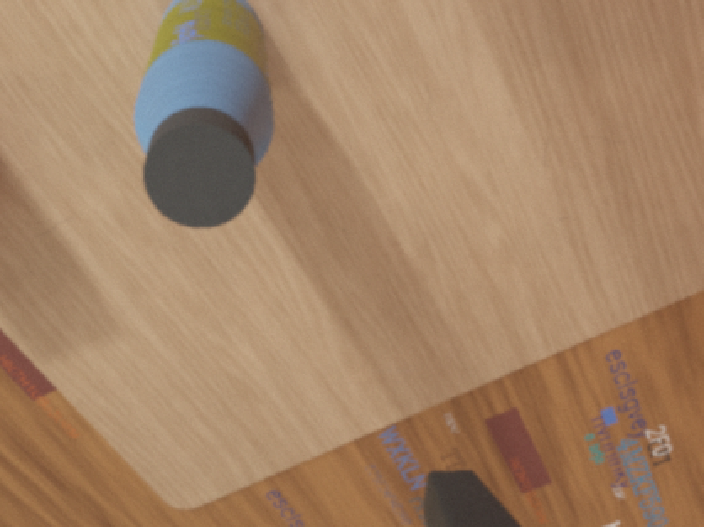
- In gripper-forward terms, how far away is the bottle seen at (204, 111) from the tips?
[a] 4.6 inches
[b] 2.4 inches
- a
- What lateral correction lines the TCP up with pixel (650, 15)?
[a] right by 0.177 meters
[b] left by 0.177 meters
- a
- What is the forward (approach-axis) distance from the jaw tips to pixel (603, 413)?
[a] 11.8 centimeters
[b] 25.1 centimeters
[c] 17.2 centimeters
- b
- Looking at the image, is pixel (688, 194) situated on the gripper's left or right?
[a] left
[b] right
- b
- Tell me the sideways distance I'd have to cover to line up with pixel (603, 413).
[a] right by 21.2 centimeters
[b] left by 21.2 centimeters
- a
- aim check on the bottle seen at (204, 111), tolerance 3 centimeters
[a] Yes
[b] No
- a
